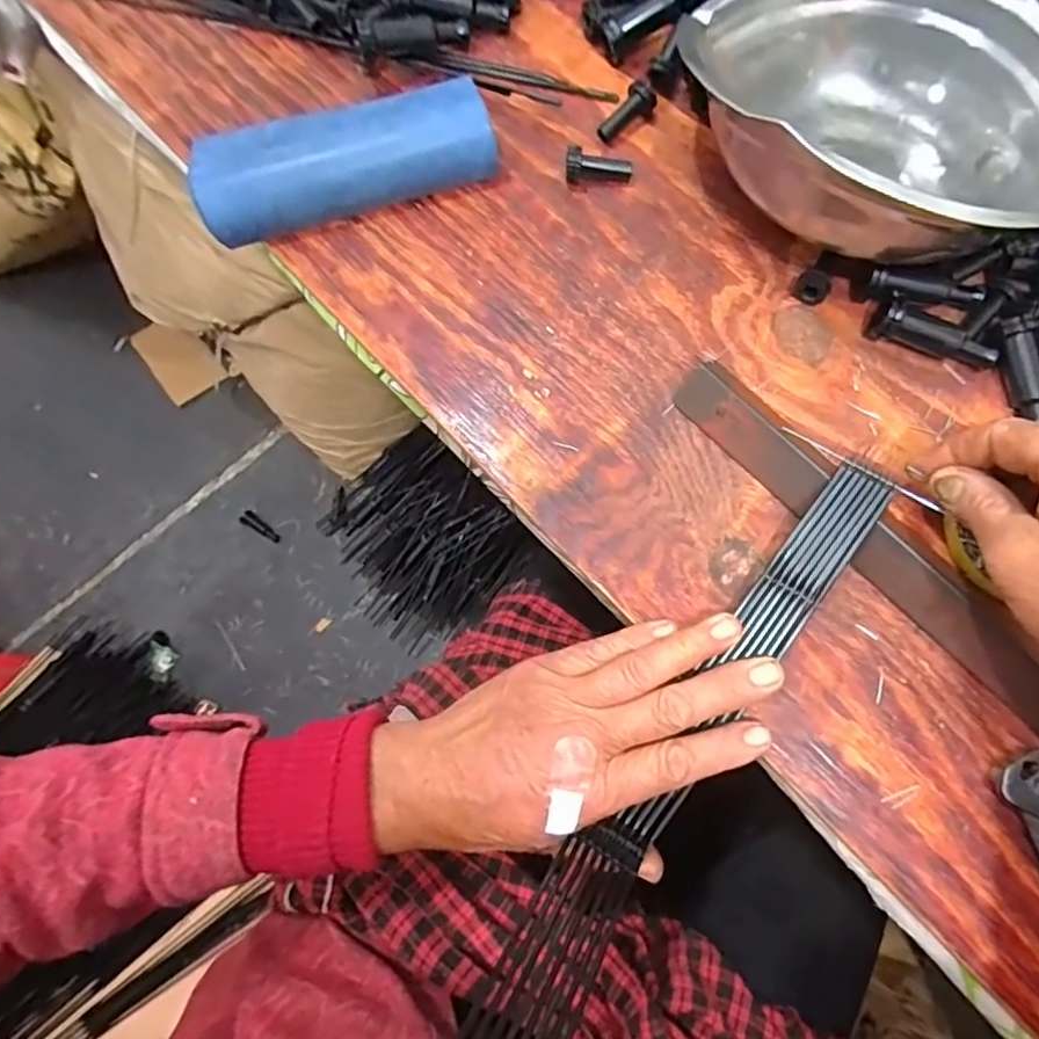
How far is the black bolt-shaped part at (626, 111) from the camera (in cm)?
38.2
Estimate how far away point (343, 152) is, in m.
0.350
